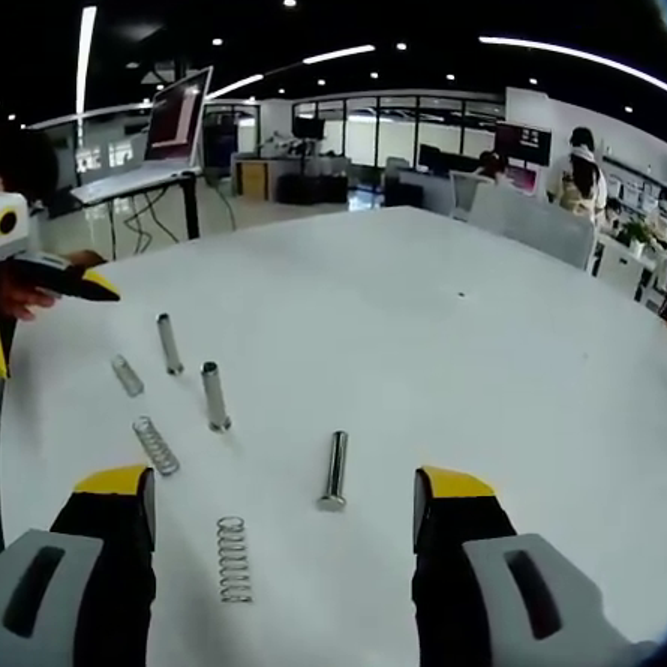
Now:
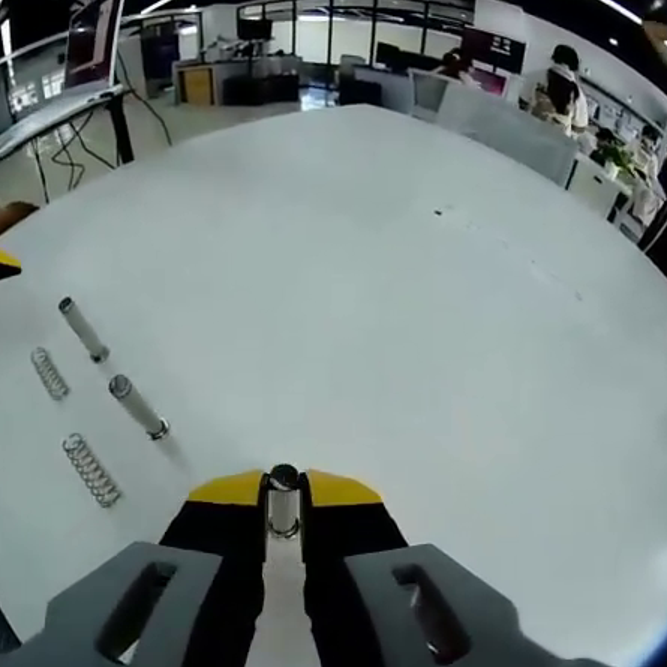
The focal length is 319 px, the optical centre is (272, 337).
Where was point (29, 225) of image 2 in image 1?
[106, 269]
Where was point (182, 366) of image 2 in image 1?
[246, 385]
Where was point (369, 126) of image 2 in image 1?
[409, 226]
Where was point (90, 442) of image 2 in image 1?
[157, 427]
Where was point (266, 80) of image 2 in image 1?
[317, 179]
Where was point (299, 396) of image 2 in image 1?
[340, 412]
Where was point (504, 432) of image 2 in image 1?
[512, 451]
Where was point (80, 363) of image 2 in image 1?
[155, 373]
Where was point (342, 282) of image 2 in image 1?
[378, 341]
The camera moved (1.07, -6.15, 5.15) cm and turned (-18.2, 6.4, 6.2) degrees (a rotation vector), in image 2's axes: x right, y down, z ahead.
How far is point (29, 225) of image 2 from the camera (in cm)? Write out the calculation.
Same point in image 1: (106, 269)
Lens distortion: too large to triangulate
Depth: about 38.6 cm
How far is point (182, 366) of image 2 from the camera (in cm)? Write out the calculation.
Same point in image 1: (246, 385)
Lens distortion: small
Corrected for the turn = (246, 385) rotated by (18.2, -6.4, -6.2) degrees = (209, 287)
Parallax in y = 287 - 366 = -79 px
Pixels from centre = 287 - 337 = -50 px
Depth = (focal length * move down - pixels from centre * move ahead) / parallax = (319 * (-6.15) - (-50) * 5.15) / (-79) = (-1961.85 - (-257.5)) / (-79) = -1704.35 / (-79) = 21.6 cm
